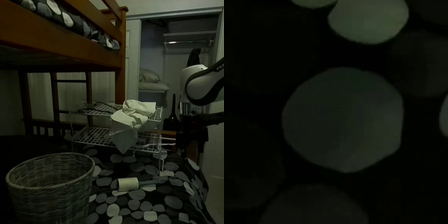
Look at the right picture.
**Question:** From this vantage point, how far off is the point at (311,150) (cm)? A rough figure will do. Don't use digits.
**Answer:** forty-three centimetres

**Question:** At what distance from the camera does the point at (254,200) appear (cm)? A rough figure will do. Don't use digits.
**Answer:** forty-four centimetres

**Question:** Work out how far the point at (341,162) is from the camera's viewpoint. I need it in cm. A rough figure will do. Don't use digits.
**Answer:** forty-three centimetres

